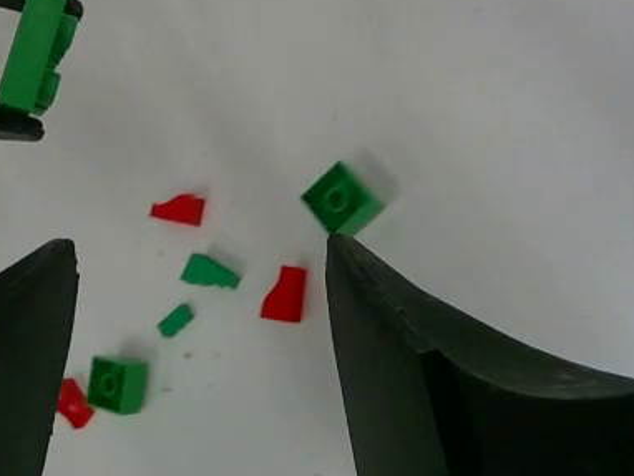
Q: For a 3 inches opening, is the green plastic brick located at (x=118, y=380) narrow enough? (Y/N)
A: Y
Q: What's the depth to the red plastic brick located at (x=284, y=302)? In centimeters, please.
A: 37.3 centimeters
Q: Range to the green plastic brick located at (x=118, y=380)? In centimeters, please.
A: 41.6 centimeters
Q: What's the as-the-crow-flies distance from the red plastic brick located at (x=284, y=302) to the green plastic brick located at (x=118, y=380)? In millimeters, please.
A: 124 millimeters
